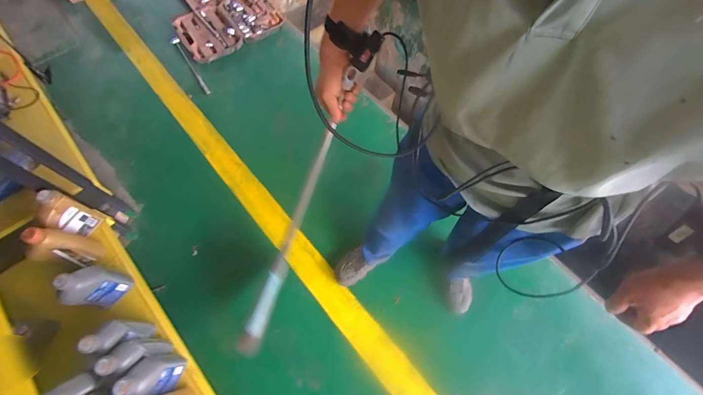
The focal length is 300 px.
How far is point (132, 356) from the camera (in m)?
0.75
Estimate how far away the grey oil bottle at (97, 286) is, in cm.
86.4
